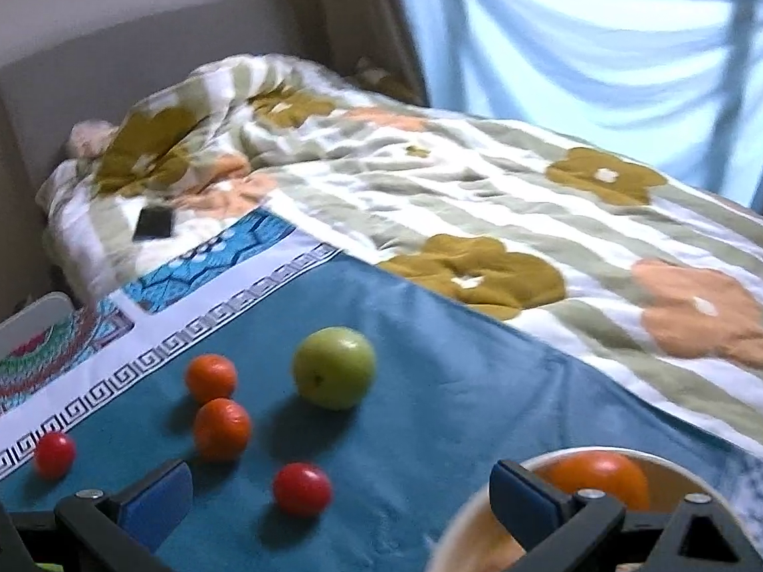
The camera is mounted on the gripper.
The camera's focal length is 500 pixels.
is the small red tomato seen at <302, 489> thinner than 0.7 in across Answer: no
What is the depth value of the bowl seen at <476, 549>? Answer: approximately 23.1 cm
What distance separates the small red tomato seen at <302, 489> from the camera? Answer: approximately 26.4 cm
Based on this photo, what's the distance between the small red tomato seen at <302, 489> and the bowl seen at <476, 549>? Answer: approximately 9.9 cm
